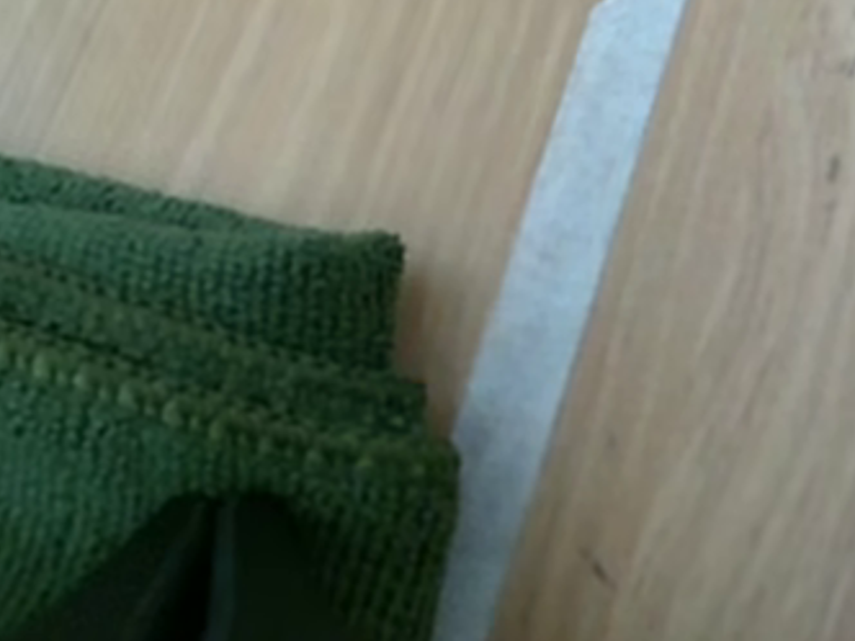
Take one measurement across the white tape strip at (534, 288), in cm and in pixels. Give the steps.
Actual size ≈ 1.2 cm
Endpoints: (503, 279), (591, 306)
Size in pixels = √((591 - 503)² + (306 - 279)²) = 92 px
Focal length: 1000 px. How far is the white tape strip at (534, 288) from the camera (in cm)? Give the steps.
Distance from the camera = focal length · actual size / size in pixels = 1000 · 1.2 / 92 = 13.0 cm
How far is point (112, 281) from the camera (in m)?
0.126
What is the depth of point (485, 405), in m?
0.129
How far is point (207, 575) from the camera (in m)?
0.097
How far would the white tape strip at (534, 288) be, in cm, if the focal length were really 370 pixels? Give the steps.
Distance from the camera = focal length · actual size / size in pixels = 370 · 1.2 / 92 = 4.8 cm
